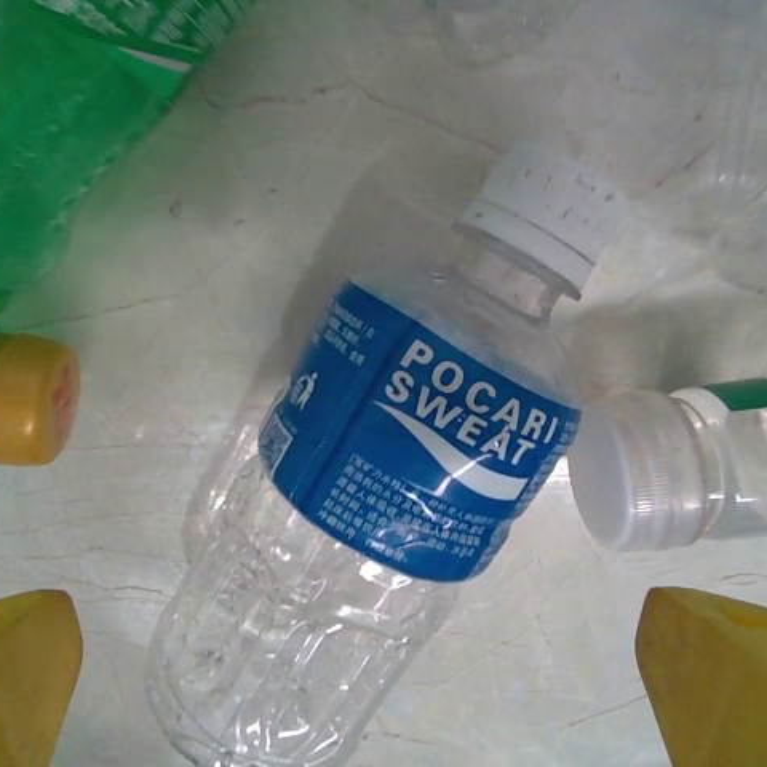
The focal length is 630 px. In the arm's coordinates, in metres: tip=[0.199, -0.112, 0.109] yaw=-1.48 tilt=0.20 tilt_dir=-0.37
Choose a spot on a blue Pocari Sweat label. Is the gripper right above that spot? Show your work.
Blue Pocari Sweat label: at (409, 433)
Going straight down, the gripper lands at: (341, 516)
Error right in the image ~ 0.014 m
Error up in the image ~ 0.017 m
Image right, in the arm's axes = (cos(yaw), sin(yaw)) = (cos(-1.48), sin(-1.48)) = (0.091, -0.996)
Image up, in the arm's axes = (-sin(yaw), cos(yaw)) = (0.996, 0.091)
Move = error right * image right + error up * image up = 0.014 * (0.091, -0.996) + 0.017 * (0.996, 0.091) = (0.018, -0.012) m
New position = tip + move = (0.199, -0.112) + (0.018, -0.012) = (0.217, -0.124) m
Distance to move = sqrt(0.018**2 + (-0.012)**2) = 0.022 m
Lined up (within 0.02 m)? 0.022 >= 0.02, so no
